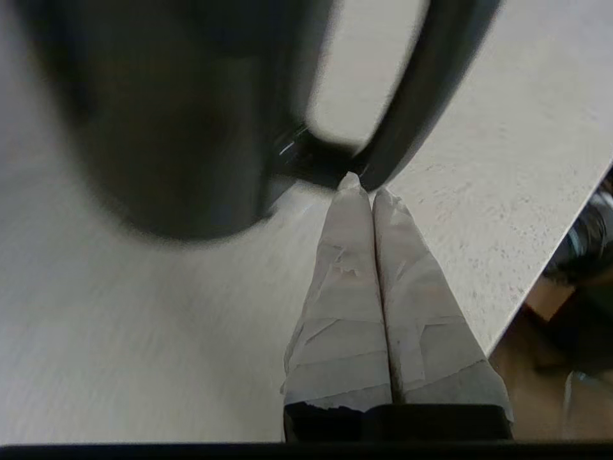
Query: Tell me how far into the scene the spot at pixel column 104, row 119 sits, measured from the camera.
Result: 15.0 cm
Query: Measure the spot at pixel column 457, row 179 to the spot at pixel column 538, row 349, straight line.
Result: 99.7 cm
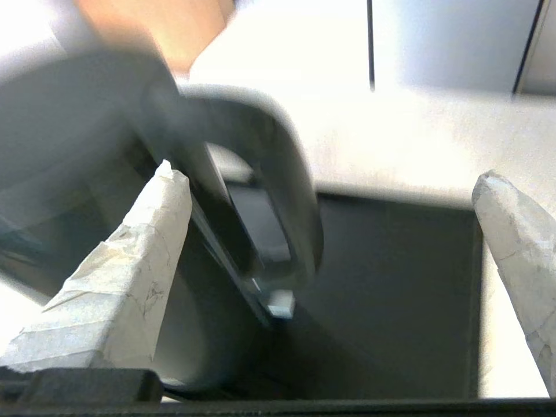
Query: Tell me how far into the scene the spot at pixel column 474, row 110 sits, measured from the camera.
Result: 44.0 cm
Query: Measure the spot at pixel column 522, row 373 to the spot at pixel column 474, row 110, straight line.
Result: 30.8 cm
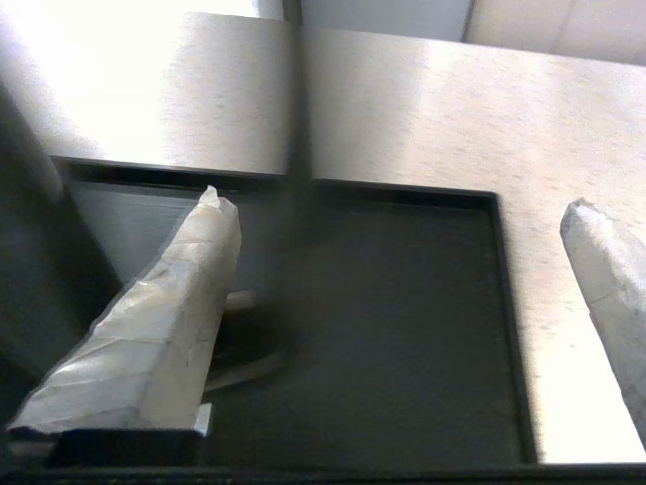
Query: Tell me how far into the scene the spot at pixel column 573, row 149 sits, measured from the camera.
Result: 27.2 cm
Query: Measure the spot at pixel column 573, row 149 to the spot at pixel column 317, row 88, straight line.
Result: 17.9 cm
